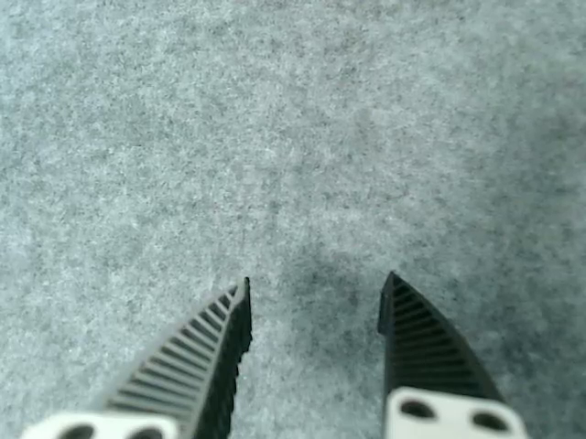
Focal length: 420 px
point [253, 380] distance from viewpoint = 13.8 cm
point [492, 391] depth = 8.2 cm
point [450, 76] z distance from camera = 14.2 cm
depth reading for point [437, 364] = 9.0 cm
point [238, 58] observed depth = 16.2 cm
